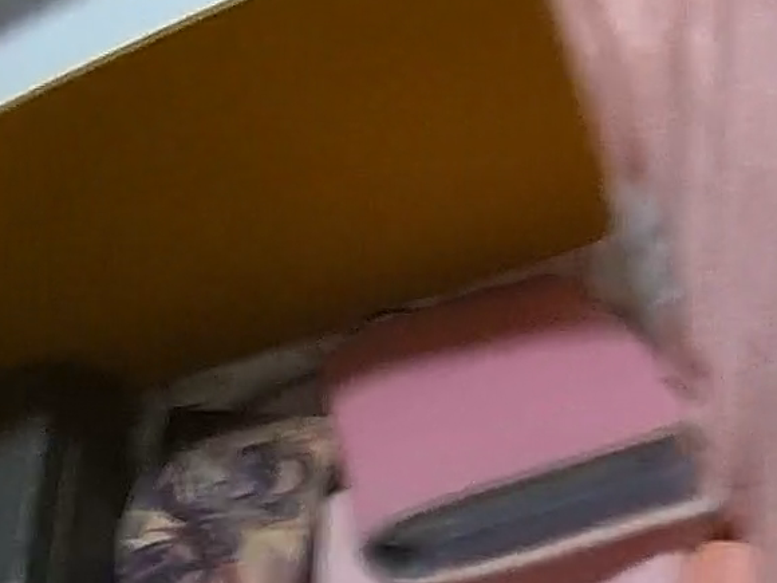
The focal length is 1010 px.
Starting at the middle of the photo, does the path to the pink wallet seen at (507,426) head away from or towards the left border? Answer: away from
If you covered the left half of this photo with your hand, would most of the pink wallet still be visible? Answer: yes
